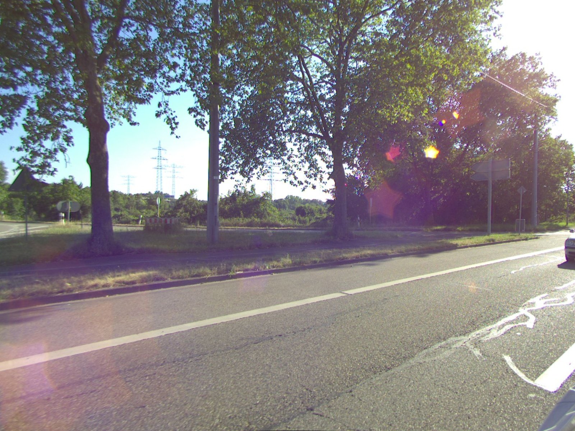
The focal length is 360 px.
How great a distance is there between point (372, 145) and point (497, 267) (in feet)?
29.6

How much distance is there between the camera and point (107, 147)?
11255 millimetres

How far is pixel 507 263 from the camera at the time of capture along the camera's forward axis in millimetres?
10367

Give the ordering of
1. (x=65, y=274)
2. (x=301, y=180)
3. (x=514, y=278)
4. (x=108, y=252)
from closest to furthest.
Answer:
(x=65, y=274)
(x=514, y=278)
(x=108, y=252)
(x=301, y=180)

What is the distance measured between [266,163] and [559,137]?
35869 millimetres

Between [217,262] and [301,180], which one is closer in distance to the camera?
[217,262]

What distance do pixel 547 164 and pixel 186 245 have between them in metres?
46.1

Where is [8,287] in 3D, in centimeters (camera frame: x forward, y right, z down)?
(610, -468, 116)

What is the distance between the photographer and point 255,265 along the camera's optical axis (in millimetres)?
8700

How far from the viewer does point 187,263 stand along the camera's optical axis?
346 inches

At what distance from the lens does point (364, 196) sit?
5094 cm

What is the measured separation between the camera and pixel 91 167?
35.8ft

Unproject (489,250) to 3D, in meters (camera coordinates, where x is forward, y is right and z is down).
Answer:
(13.96, 8.00, 1.32)

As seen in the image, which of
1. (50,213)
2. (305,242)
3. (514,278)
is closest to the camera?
(514,278)

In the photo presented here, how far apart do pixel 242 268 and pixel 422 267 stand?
490 centimetres

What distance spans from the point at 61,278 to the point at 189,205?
37272 millimetres

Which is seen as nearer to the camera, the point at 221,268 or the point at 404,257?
the point at 221,268

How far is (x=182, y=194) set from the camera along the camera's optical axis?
42.4m

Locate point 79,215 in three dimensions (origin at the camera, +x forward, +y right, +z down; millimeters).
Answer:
(40352, -23275, -34)

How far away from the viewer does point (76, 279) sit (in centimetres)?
671

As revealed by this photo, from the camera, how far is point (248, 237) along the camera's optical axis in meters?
17.0

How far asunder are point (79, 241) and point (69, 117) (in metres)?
5.37

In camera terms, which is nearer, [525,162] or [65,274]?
[65,274]
